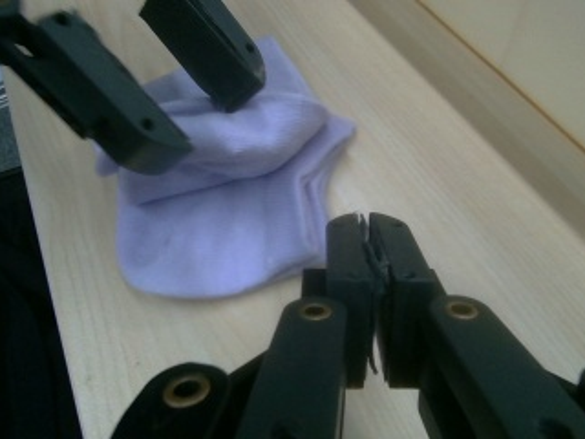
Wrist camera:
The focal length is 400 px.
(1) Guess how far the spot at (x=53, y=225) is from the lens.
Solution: About 6.4 in.
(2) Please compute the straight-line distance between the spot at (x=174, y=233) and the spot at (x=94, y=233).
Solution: 1.3 in
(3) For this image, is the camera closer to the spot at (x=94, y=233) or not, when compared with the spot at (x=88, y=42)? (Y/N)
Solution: N.
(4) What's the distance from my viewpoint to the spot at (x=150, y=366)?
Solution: 5.3 in or so.
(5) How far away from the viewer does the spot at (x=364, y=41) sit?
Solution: The camera is 7.8 in from the spot at (x=364, y=41).
